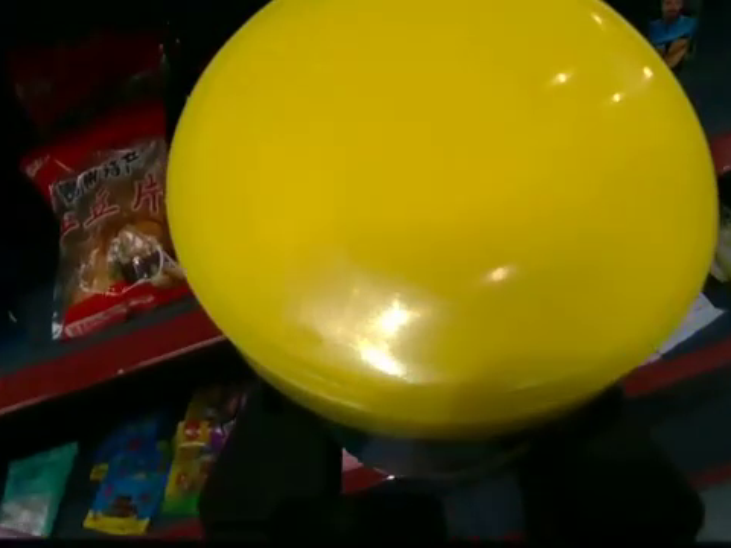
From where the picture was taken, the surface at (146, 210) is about 55 centimetres away.
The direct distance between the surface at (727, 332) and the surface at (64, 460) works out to 118 centimetres.
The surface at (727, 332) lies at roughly 79 centimetres from the camera.
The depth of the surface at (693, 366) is 79 centimetres.
